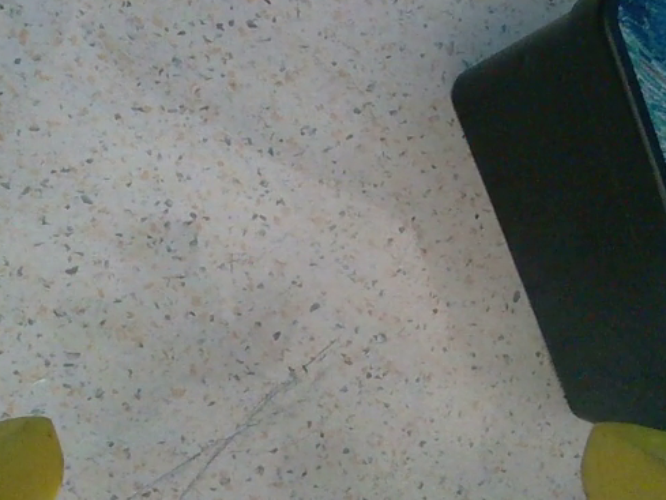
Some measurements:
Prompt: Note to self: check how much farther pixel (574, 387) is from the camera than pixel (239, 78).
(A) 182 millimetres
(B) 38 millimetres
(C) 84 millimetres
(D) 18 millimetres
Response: (B) 38 millimetres

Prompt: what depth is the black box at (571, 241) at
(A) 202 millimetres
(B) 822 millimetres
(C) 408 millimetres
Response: (A) 202 millimetres

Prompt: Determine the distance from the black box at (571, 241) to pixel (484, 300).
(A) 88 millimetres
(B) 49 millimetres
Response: (B) 49 millimetres

